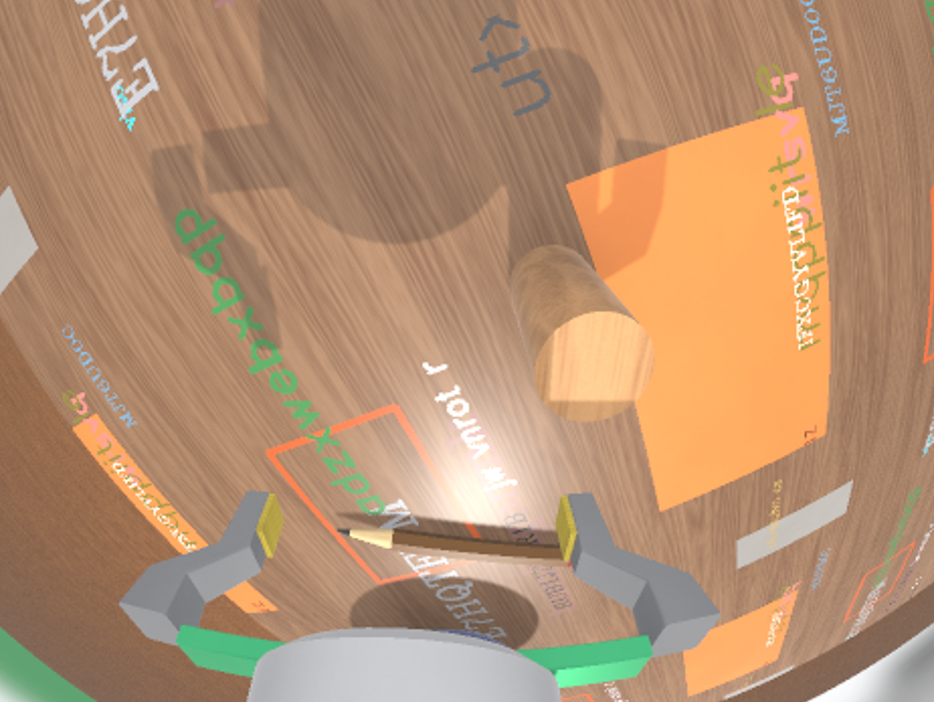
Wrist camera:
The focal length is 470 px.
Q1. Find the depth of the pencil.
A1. 18.8 centimeters

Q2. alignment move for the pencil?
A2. right 1.5 centimeters, down 5.6 centimeters

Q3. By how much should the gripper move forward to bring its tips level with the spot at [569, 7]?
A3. 4.0 centimeters

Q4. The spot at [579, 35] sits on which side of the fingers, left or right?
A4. right

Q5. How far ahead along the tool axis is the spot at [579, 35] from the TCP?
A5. 4.0 centimeters

